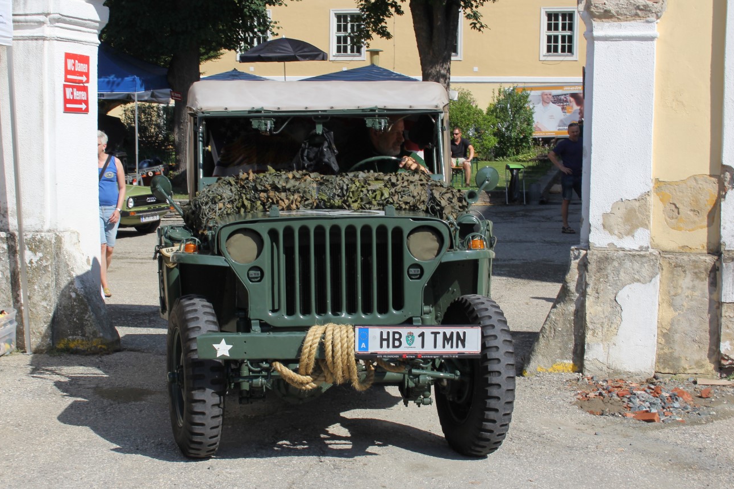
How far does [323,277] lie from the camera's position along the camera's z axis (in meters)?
4.67

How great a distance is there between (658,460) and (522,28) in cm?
3220

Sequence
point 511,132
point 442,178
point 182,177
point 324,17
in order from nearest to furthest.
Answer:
point 442,178 → point 182,177 → point 511,132 → point 324,17

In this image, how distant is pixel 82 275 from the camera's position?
7242 mm

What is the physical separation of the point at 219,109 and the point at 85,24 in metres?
1.82

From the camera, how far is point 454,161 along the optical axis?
17603mm

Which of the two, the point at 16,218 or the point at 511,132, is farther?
the point at 511,132

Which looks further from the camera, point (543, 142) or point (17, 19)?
point (543, 142)

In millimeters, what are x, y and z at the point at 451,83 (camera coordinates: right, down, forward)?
(3362, -6436, 36015)

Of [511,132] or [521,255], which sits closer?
[521,255]

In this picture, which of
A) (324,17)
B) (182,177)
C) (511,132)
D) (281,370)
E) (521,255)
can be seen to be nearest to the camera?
(281,370)

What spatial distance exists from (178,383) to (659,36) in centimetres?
407

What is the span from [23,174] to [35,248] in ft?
1.96

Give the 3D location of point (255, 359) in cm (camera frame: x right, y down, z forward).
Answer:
(-54, 56, 434)

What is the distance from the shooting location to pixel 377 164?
6430 mm

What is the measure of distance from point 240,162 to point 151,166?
41.6ft

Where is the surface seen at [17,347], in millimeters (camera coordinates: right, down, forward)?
(-2833, 833, 7217)

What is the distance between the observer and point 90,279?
7293 millimetres

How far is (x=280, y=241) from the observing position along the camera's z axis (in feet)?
14.8

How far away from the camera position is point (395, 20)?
36457 mm

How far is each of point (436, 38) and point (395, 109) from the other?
15.7 metres

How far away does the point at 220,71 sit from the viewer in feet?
118

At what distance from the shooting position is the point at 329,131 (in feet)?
21.1
